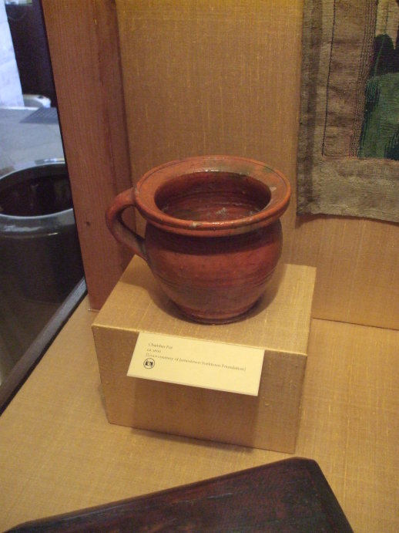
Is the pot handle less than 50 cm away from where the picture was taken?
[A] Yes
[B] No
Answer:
[B] No
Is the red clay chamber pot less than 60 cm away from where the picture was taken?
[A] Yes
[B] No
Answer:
[B] No
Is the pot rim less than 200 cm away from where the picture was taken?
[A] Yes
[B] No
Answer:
[A] Yes
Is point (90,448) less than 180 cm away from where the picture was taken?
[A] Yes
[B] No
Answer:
[A] Yes
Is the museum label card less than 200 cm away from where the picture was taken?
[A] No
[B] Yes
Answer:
[B] Yes
